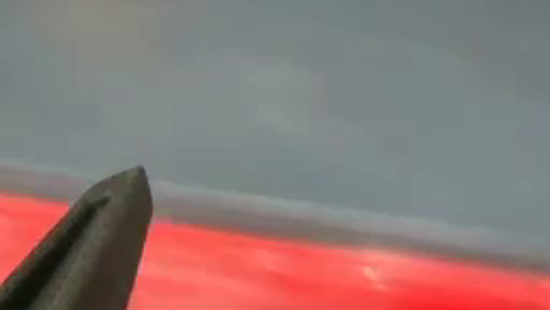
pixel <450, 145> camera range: 8in.
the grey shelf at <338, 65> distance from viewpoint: 10in.
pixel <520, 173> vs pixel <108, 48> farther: Pixel <108, 48>.
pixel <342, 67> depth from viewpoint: 10in.
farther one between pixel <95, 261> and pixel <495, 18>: Pixel <495, 18>.
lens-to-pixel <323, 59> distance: 10in.
